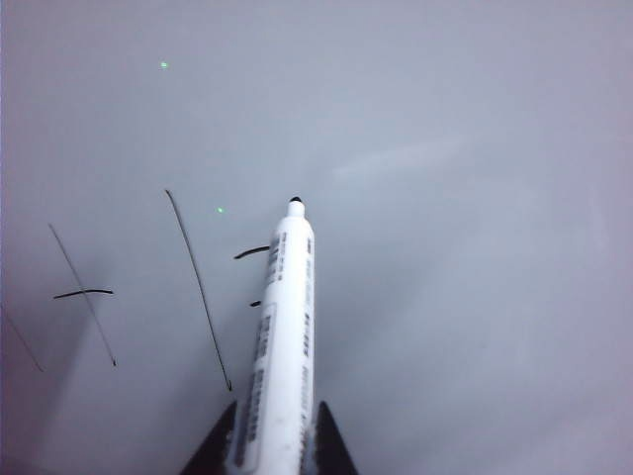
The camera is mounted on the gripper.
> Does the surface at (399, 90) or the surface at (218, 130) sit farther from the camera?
the surface at (218, 130)
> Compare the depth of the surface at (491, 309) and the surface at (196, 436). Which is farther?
the surface at (196, 436)
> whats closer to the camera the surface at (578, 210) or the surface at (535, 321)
the surface at (578, 210)
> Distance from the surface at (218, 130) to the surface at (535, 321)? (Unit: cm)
around 14.7 centimetres
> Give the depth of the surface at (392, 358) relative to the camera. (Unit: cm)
around 20.6 centimetres
